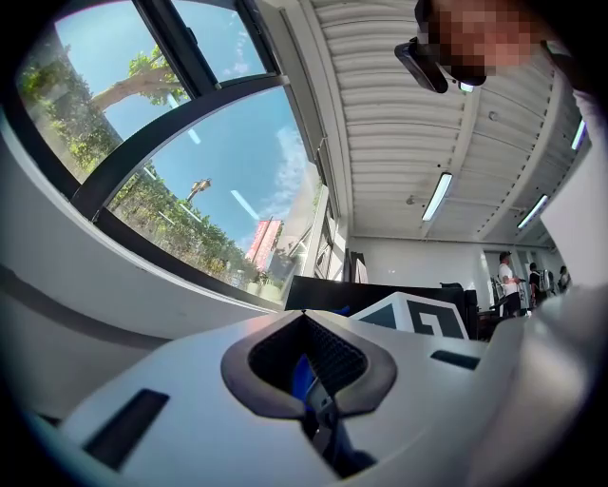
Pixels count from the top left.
For this image, determine the depth of the spot at pixel (384, 131).
Answer: about 67.9 inches
Depth ordering question: the spot at pixel (307, 174) in front of the spot at pixel (178, 313) relative to the camera?
Answer: no
Tell me the distance between the spot at pixel (306, 282) and the spot at pixel (201, 176).
Answer: about 28.5 inches
What's the depth to the spot at pixel (201, 176)?
Answer: about 23.5 inches
How far is the spot at pixel (178, 181) located from the spot at pixel (384, 131)?
Answer: about 102.8 inches
Give me the range from the camera to the spot at pixel (178, 181).
Answer: about 19.1 inches
